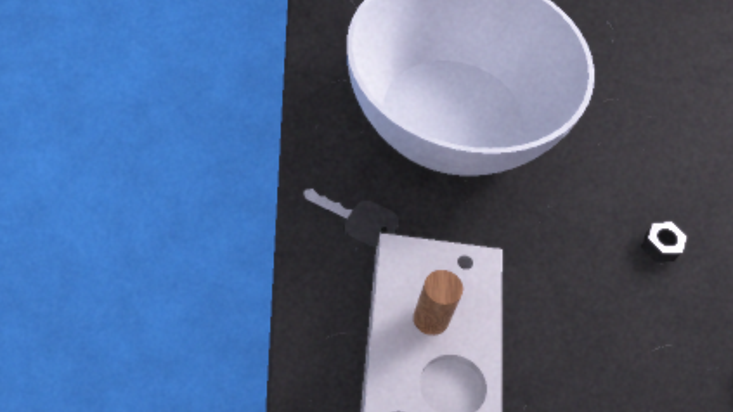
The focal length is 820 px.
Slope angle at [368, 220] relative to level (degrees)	0 degrees
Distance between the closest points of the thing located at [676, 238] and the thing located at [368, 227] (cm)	13.7 centimetres
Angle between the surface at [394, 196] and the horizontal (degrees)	0 degrees
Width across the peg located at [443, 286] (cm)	1.8 centimetres
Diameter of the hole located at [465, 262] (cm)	0.8 centimetres
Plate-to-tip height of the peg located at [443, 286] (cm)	3.2 centimetres
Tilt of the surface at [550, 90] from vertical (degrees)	31 degrees
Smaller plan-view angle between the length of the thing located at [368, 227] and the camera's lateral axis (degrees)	27 degrees
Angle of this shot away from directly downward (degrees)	35 degrees
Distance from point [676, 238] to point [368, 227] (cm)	17.0 centimetres
